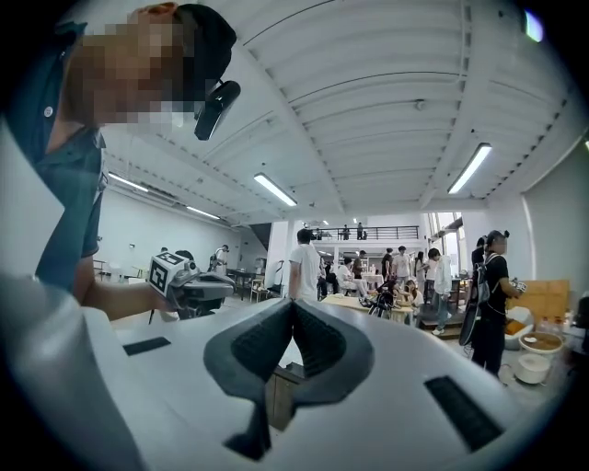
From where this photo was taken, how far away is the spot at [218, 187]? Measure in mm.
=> Roughly 3024 millimeters from the viewpoint.
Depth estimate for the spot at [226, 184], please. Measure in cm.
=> Around 262 centimeters.
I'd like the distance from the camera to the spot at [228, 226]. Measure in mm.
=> The spot at [228, 226] sits about 4972 millimeters away.
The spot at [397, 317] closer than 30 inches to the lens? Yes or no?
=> No
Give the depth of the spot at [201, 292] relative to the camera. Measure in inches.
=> I'd say 9 inches.
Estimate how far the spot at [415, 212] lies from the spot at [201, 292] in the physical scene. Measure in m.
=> Around 3.90 meters.
